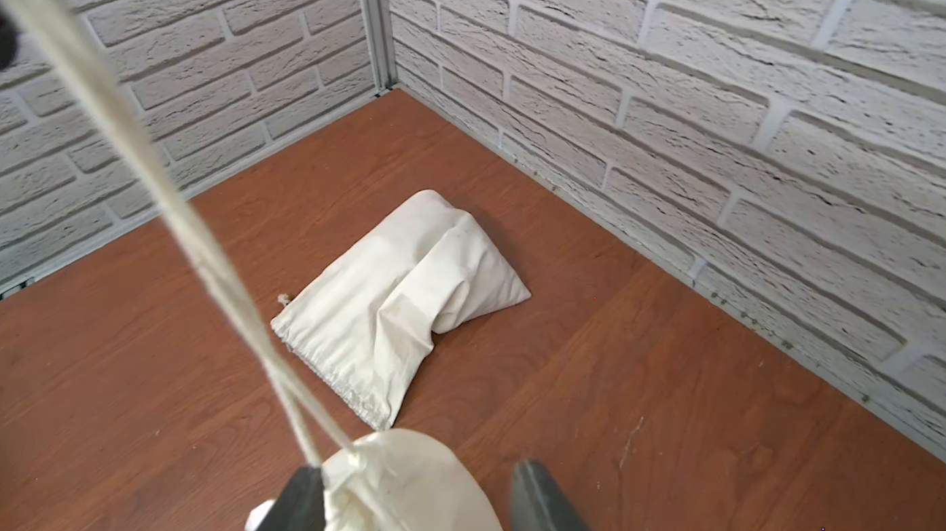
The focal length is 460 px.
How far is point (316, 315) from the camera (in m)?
0.485
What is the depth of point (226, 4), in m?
0.657
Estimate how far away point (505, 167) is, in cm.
68.1
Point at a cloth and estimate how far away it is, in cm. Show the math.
Location: (424, 274)
Edge pixels: (323, 379), (483, 230)
Size in pixels = sqrt((483 - 323)^2 + (379 - 230)^2) = 219 px
Real size: about 22.5 cm
Depth = focal length * real size / size in pixels = 460 * 22.5 / 219 = 47.3 cm
